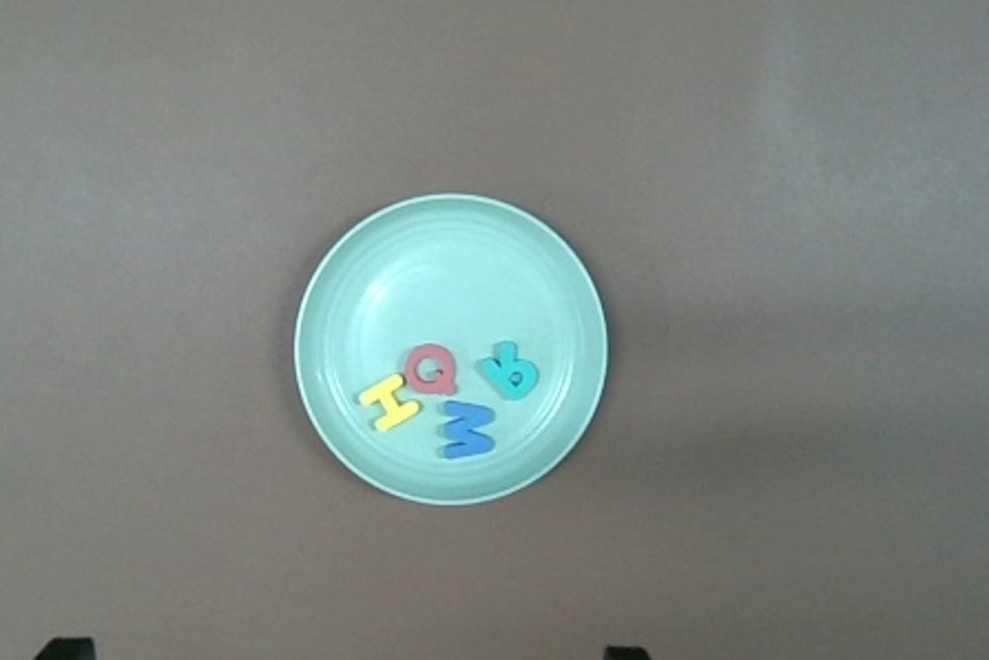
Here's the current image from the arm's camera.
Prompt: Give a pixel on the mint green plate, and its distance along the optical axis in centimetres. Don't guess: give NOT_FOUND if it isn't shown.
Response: (443, 277), 56.5 centimeters

